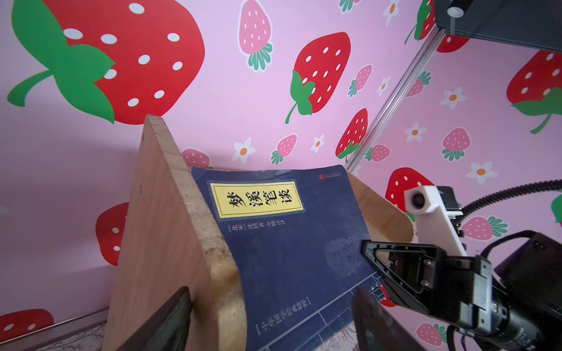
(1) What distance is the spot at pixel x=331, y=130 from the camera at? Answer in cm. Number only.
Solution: 62.9
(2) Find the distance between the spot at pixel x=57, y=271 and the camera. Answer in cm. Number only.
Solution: 34.7
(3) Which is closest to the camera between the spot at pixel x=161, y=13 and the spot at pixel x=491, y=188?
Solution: spot at pixel x=161, y=13
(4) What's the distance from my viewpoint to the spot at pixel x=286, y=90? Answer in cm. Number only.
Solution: 43.4
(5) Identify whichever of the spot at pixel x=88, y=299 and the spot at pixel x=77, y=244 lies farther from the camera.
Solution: spot at pixel x=88, y=299
